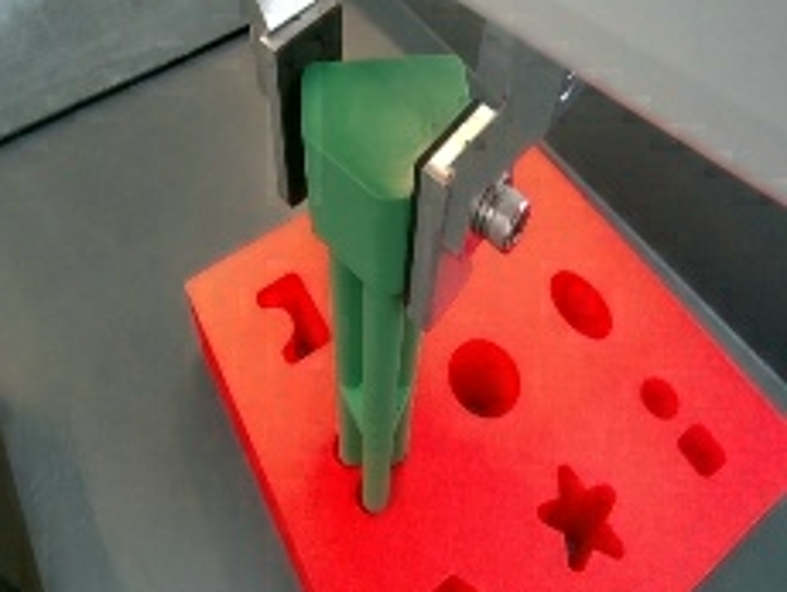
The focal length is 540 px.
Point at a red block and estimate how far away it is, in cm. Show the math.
Position in the image: (583, 453)
Endpoints: (289, 546), (727, 360)
Size in pixels = sqrt((727 - 289)^2 + (546 - 360)^2) = 476 px
Real size ≈ 23.2 cm
Distance from the camera = focal length * real size / size in pixels = 540 * 23.2 / 476 = 26.3 cm
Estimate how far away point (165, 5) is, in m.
0.45
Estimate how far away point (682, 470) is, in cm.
24.5
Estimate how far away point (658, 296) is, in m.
0.29
